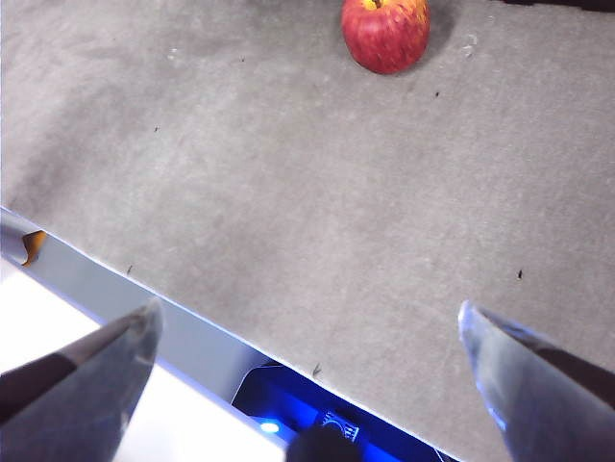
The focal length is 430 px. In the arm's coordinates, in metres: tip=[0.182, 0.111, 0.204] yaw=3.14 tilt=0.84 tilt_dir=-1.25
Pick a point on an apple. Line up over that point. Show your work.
Apple: at (384, 33)
Spot straight below the gripper: (405, 375)
Offset right in the image ≈ 0.013 m (as if seen from straight overhead; perspective puts the point's pixel left of the landing spot)
Offset up in the image ≈ 0.248 m
Image right, in the arm's axes = (cos(yaw), sin(yaw)) = (cos(3.14), sin(3.14)) = (-1.000, 0.002)
Image up, in the arm's axes = (-sin(yaw), cos(yaw)) = (-0.002, -1.000)
Move = offset right × image right + offset up × image up = 0.013 × (-1.000, 0.002) + 0.248 × (-0.002, -1.000) = (-0.013, -0.248) m
New position = tip + move = (0.182, 0.111) + (-0.013, -0.248) = (0.169, -0.137) m
Distance to move = √((-0.013)² + (-0.248)²) = 0.248 m
Already lined up (within 0.02 m)? 0.248 ≥ 0.02, so no
